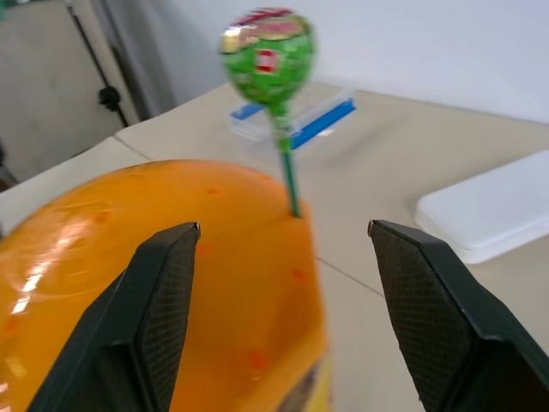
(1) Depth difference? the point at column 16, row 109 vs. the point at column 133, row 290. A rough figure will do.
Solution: about 0.78 m
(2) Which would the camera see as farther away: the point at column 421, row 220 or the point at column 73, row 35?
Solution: the point at column 73, row 35
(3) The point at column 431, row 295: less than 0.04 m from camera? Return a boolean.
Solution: false
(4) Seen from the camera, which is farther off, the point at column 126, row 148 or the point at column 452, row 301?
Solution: the point at column 126, row 148
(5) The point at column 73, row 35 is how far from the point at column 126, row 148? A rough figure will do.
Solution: about 0.45 m
